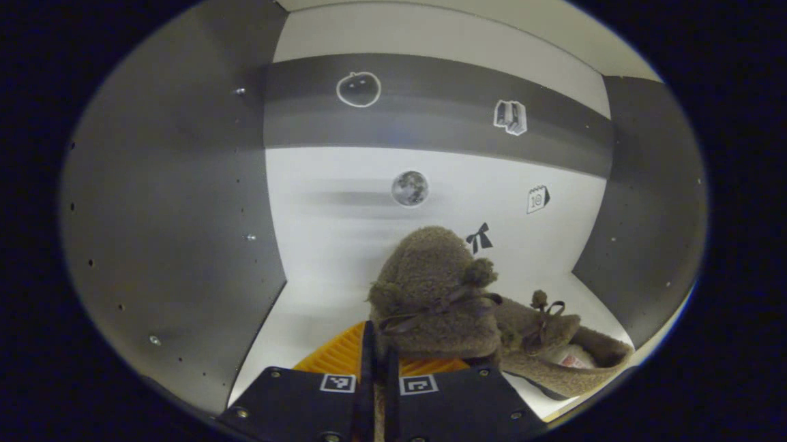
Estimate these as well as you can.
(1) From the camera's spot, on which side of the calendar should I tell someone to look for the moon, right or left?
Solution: left
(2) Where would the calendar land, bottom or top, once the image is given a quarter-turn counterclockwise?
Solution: top
